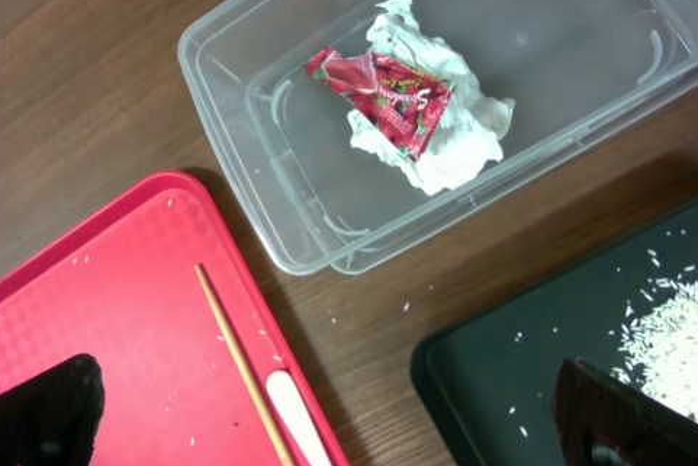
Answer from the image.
What is the forward (approach-axis) distance from the jaw tips to the red wrapper at x=396, y=93? Reply in plain English.
Approx. 26.1 centimeters.
Say the move that gets the fingers lined up with the red wrapper at x=396, y=93. Reply in plain English.
Move 4.8 centimeters right and 0.6 centimeters up to align with the red wrapper at x=396, y=93.
what depth is the black tray at x=481, y=373 at
Reply in plain English.
33.3 centimeters, roughly.
How far does the black tray at x=481, y=373 sit to either side of the jaws? Reply in plain English.
Looks like 10.9 centimeters right.
